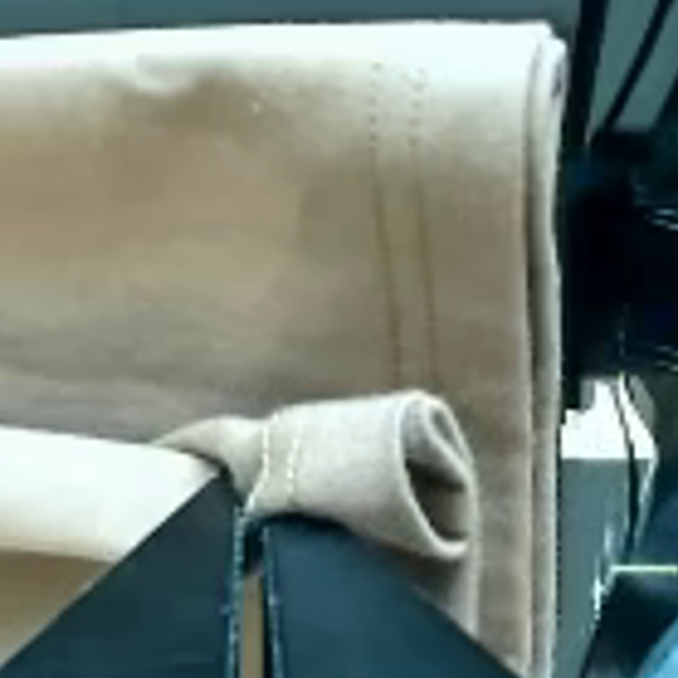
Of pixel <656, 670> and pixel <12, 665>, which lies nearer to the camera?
pixel <12, 665>
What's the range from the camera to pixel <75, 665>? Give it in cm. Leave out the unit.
10.3
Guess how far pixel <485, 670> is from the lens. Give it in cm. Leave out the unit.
10.7
